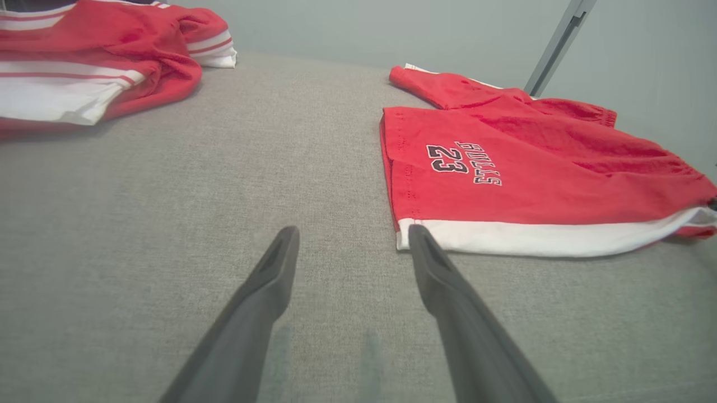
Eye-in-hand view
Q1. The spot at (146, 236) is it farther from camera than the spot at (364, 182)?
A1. No

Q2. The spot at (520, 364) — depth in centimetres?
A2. 5.6 centimeters

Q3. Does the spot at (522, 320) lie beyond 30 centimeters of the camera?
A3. No

